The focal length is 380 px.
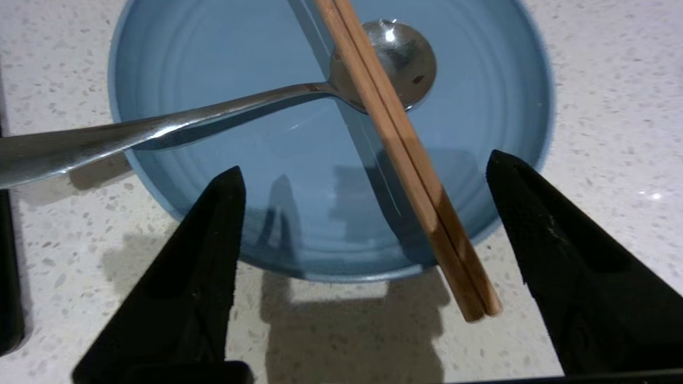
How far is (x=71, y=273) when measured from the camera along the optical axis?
0.523 feet

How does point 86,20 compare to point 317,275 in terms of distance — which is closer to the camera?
point 317,275

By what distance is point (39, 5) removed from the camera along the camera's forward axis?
0.658 ft

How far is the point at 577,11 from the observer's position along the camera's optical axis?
0.729ft

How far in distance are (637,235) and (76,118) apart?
0.880ft

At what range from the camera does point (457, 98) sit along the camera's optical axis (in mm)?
187

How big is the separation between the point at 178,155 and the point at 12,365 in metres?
0.100

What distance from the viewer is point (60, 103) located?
0.183 metres

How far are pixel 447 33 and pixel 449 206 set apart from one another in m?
0.104

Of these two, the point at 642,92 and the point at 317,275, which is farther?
the point at 642,92

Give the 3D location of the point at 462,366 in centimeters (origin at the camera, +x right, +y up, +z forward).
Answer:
(4.9, -7.1, 15.7)

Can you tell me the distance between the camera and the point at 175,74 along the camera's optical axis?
18.2 centimetres

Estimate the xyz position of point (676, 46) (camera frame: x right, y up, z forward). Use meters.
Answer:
(0.189, 0.082, 0.216)

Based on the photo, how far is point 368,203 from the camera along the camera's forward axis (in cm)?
17.5

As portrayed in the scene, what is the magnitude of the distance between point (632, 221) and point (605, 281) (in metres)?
0.127

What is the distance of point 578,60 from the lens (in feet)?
0.691

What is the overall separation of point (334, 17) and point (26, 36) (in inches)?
6.10

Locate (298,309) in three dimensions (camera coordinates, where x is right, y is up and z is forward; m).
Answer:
(-0.018, -0.049, 0.161)

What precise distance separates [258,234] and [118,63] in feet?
0.299

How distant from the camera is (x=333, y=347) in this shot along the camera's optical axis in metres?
0.157
